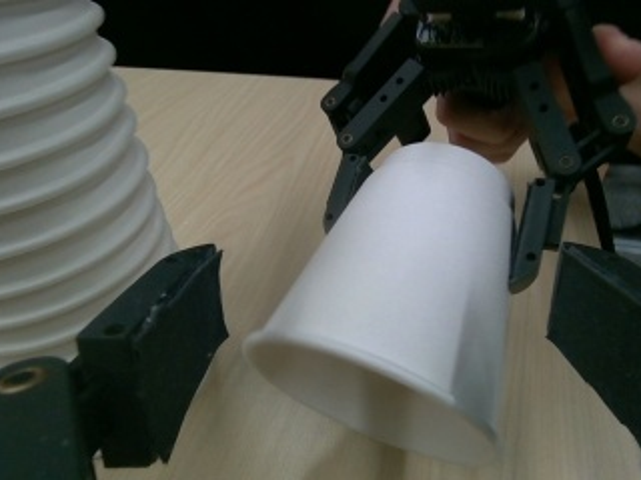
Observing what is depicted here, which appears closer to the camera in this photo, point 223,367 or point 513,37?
point 513,37

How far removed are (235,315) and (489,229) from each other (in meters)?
0.155

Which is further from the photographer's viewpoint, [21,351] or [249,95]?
[249,95]

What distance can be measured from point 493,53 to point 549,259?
0.155 m

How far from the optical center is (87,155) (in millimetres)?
130

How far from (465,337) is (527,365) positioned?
0.390 ft

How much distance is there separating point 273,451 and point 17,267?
4.78 inches

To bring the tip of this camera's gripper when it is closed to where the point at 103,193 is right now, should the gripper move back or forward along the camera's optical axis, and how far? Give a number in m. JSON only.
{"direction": "forward", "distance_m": 0.026}

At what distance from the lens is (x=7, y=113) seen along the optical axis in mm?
109

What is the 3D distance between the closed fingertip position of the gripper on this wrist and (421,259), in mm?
19

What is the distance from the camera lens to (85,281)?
0.145 metres

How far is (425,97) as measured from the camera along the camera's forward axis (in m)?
0.188

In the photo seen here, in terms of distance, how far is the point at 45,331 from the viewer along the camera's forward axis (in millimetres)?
146

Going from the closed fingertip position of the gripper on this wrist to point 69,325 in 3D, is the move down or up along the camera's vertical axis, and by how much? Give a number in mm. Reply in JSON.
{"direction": "down", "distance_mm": 21}

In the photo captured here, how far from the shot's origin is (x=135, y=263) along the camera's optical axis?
159 millimetres

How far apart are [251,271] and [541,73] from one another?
0.191 metres

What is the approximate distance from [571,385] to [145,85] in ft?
1.805

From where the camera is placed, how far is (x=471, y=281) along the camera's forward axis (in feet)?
0.415

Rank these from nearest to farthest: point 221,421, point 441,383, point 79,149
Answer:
point 441,383 → point 79,149 → point 221,421

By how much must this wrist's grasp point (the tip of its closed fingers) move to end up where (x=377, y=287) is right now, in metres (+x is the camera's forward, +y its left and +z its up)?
(0.008, 0.000, -0.006)

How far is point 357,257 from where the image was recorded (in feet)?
0.434

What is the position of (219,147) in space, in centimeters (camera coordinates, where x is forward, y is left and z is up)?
(40.7, 9.3, 8.6)

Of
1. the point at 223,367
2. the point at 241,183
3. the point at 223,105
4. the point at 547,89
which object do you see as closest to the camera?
the point at 547,89

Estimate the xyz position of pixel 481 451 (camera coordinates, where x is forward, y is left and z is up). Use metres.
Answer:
(0.118, -0.045, -0.059)

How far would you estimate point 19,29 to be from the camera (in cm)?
10.7

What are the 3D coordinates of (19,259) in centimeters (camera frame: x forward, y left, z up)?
(12.9, 8.7, -0.6)

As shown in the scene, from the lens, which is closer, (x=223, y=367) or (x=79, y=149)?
(x=79, y=149)
